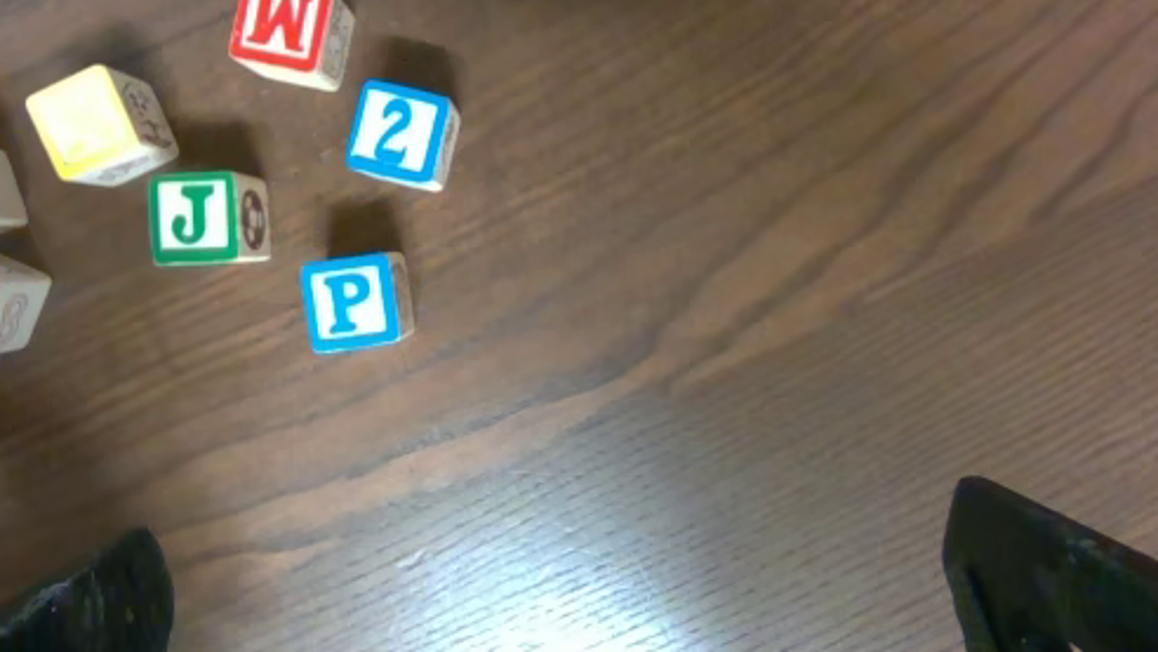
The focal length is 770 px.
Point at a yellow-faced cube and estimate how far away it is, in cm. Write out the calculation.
Position in the image: (97, 114)
Edges: (50, 152), (156, 101)
Apparent span = √((156 − 50)² + (152 − 101)²) = 118 px
Physical span ≈ 3.9 cm
Distance = focal length × physical span / apparent span = 770 × 3.9 / 118 = 25.4 cm
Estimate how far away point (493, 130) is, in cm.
28.0
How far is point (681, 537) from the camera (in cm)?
28.6
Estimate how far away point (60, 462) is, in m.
0.290
